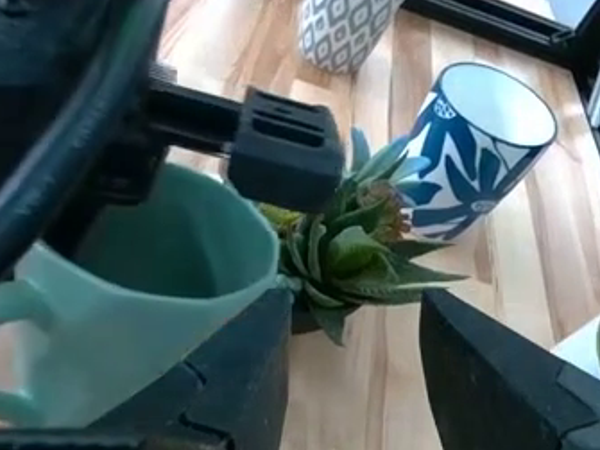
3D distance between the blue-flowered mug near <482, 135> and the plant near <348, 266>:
0.14 metres
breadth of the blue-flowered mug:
0.07 metres
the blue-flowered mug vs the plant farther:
the blue-flowered mug
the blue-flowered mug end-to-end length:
0.11 metres
